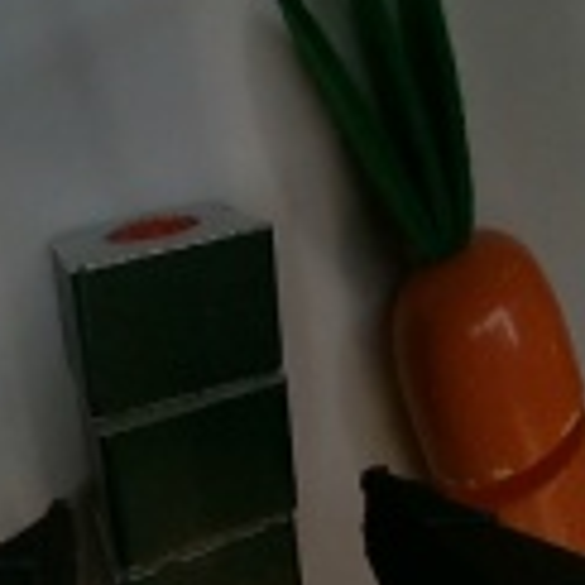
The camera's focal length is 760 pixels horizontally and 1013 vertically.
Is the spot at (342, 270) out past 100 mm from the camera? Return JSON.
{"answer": true}
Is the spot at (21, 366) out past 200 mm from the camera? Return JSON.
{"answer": false}
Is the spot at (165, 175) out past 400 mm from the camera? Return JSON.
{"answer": false}
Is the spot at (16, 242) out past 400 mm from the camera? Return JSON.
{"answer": false}
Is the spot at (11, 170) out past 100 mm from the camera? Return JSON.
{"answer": true}
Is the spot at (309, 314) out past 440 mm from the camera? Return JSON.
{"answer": false}
